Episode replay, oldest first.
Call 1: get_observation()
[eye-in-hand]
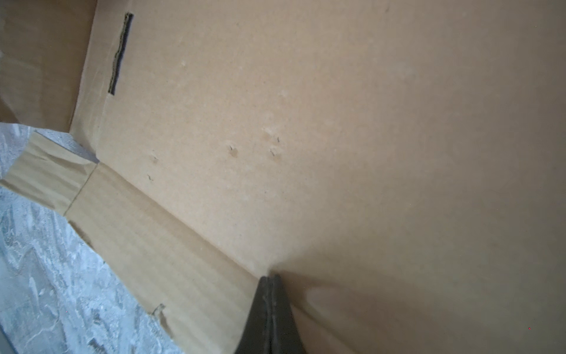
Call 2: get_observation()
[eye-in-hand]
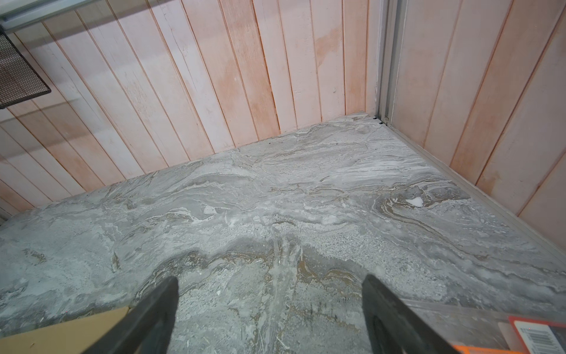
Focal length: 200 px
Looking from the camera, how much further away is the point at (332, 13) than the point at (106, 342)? The point at (332, 13) is farther from the camera than the point at (106, 342) by 37.3 centimetres.
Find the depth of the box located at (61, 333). In this image, the depth of the box located at (61, 333) is roughly 23.1 centimetres.
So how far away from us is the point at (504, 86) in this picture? The depth of the point at (504, 86) is 27.3 centimetres.
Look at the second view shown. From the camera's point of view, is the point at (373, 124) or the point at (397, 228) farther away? Depth comparison of the point at (397, 228) and the point at (373, 124): the farther is the point at (373, 124).
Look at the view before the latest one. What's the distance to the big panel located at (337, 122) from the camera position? The big panel located at (337, 122) sits 8.5 centimetres from the camera.
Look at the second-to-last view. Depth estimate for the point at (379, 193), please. The point at (379, 193) lies at roughly 7.9 centimetres from the camera.
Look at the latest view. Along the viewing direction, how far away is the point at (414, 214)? The distance between the lens and the point at (414, 214) is 28.4 centimetres.
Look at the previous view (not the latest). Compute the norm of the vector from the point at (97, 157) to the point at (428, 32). The point at (428, 32) lies at a distance from the point at (97, 157) of about 22.2 centimetres.
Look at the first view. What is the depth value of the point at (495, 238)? Relative to the camera, the point at (495, 238) sits at a depth of 6.6 centimetres.
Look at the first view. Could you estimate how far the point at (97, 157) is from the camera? Measured from the camera, the point at (97, 157) is 16.3 centimetres away.
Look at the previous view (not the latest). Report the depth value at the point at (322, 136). From the lens, the point at (322, 136) is about 8.8 centimetres away.
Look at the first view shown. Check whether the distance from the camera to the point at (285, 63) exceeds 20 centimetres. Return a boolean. False
